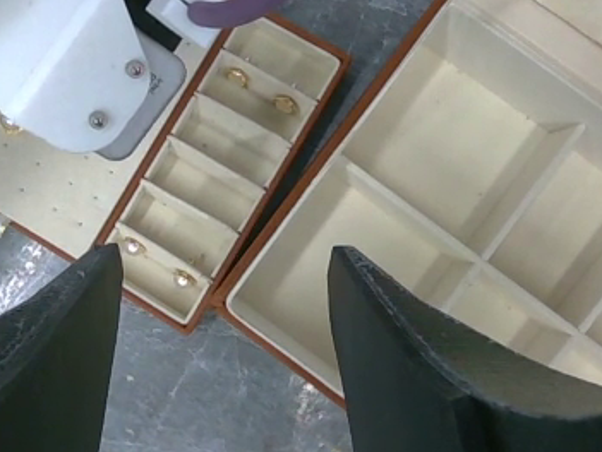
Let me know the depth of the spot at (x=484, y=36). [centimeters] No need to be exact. Looks like 30 cm.
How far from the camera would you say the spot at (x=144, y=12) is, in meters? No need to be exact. Somewhere near 0.20 m.
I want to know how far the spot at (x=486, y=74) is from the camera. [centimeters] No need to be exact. It's about 33 cm away.
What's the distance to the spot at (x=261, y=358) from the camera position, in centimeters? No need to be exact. That's 34 cm.
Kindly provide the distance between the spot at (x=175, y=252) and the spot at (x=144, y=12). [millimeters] approx 153 mm
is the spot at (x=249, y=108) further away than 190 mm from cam yep
